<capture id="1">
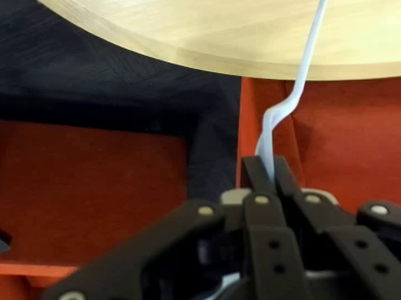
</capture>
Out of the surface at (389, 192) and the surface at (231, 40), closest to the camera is the surface at (231, 40).
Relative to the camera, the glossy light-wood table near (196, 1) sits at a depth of 475 mm.
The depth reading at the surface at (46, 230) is 1045 mm.
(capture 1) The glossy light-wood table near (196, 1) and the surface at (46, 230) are 797 mm apart.
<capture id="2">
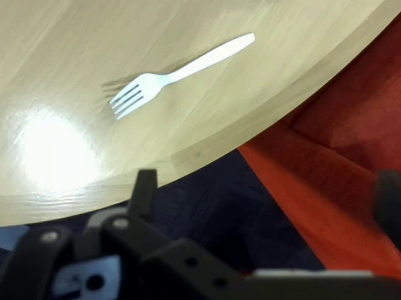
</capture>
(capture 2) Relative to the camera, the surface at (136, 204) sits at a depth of 128 mm.
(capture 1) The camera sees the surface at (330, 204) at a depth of 128 mm.
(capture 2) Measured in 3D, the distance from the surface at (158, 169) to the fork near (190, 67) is 106 mm.
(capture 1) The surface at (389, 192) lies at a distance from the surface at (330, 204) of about 861 mm.
